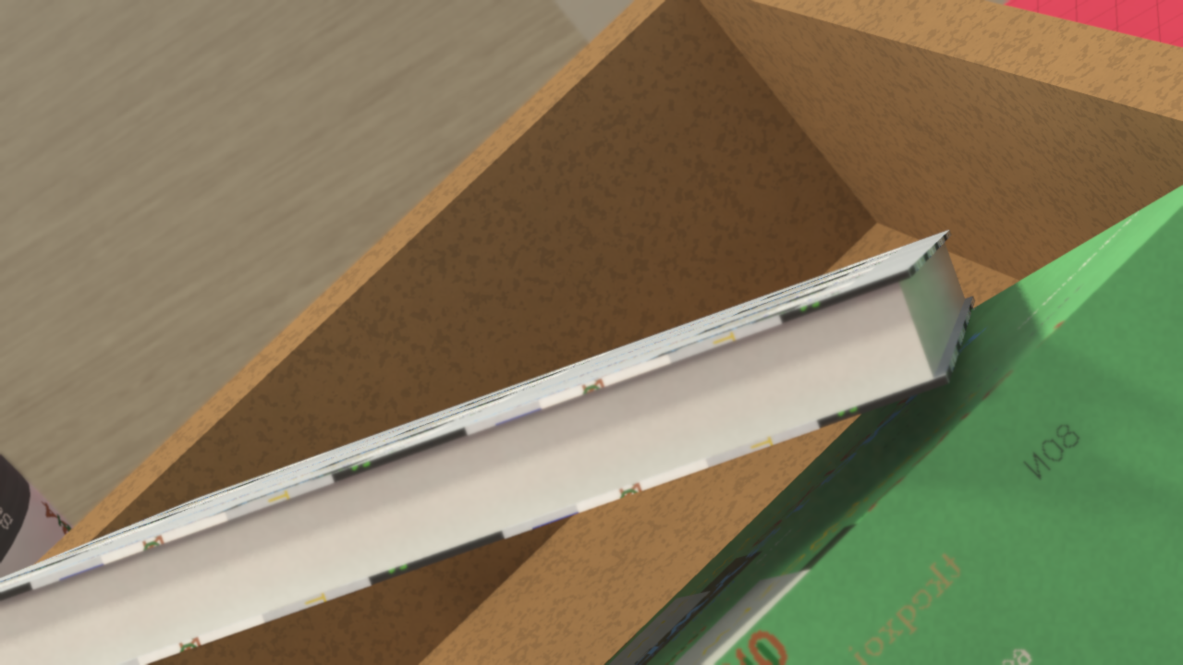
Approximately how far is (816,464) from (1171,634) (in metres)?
0.155

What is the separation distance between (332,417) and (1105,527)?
0.332 metres

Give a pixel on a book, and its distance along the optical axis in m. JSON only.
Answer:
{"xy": [496, 465], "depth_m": 0.363}

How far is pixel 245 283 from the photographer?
11.935 feet

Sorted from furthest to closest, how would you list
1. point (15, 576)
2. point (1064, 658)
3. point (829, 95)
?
point (829, 95) > point (15, 576) > point (1064, 658)

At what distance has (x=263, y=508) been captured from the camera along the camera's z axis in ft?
1.205

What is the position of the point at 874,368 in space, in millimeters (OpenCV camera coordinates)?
(32, 4, 357)

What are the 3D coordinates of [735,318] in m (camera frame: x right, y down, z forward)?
(0.020, -0.002, 0.442)

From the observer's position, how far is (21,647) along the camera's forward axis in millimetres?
372

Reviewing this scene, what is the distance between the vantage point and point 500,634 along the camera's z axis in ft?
2.224

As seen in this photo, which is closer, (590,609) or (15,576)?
(15,576)

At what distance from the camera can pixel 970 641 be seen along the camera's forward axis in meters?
0.358

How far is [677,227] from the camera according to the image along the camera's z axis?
692 mm

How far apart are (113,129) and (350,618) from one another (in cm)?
385.0

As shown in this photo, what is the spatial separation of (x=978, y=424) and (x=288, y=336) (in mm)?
332

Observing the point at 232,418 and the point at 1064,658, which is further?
the point at 232,418

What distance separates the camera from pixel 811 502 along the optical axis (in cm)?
44.7

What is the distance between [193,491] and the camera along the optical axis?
0.666 meters
